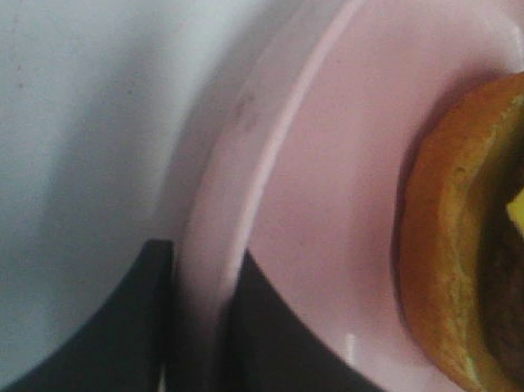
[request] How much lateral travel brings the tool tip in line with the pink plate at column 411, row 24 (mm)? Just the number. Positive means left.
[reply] -59
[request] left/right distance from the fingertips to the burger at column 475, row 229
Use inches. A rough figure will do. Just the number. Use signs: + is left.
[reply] -3
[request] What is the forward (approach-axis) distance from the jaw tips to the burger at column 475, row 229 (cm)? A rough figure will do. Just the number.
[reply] 2
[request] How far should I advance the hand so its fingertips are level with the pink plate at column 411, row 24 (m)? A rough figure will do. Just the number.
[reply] 0.05
